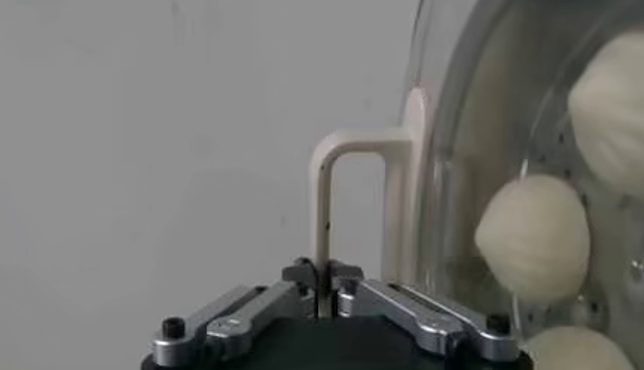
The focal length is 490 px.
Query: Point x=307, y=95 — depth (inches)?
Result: That's 21.3 in.
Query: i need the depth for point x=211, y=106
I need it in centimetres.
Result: I'd say 53.3 cm.
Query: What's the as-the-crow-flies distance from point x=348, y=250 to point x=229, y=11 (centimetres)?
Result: I'd say 30.5 cm.
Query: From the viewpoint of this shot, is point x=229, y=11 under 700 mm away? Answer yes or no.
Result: Yes
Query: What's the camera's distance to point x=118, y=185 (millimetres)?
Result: It's 550 mm away.
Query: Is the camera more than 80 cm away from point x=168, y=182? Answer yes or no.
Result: No
